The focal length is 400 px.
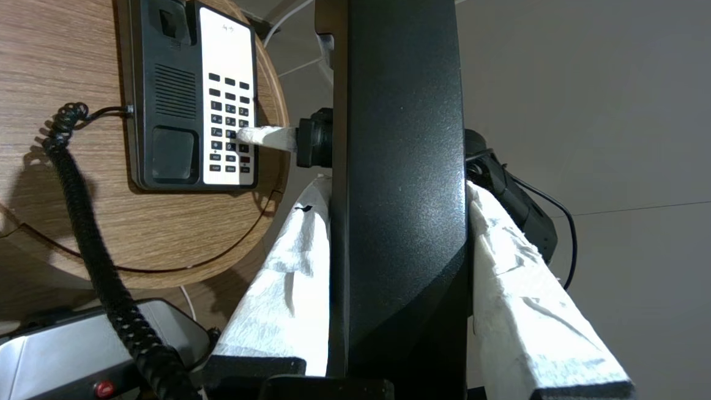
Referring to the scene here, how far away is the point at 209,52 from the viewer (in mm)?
470

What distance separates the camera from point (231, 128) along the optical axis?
486 millimetres

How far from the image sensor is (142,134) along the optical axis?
0.407 meters

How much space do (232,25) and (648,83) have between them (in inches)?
28.03

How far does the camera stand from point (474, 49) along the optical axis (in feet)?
2.890

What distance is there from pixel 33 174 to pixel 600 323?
89.6 centimetres

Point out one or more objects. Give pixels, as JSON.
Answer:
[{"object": "phone handset", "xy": [397, 188]}]

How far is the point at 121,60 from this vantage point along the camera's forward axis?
0.431m

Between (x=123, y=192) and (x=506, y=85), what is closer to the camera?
(x=123, y=192)

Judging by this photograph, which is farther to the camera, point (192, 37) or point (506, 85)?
point (506, 85)

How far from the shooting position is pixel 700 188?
66.4 cm

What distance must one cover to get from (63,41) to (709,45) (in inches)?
36.50

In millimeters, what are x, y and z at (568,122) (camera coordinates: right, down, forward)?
(424, -154, 777)

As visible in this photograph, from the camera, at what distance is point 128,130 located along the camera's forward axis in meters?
0.416

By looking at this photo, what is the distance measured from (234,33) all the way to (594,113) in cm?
66.4

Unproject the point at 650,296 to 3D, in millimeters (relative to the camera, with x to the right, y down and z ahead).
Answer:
(540, 177, 702)

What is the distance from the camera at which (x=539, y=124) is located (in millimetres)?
809

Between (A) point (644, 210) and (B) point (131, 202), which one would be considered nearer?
(B) point (131, 202)
